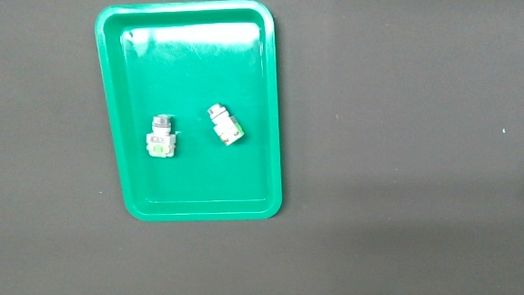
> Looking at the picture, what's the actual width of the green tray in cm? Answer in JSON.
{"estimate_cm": 26.4}
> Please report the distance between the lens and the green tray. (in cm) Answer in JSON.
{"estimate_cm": 54.7}
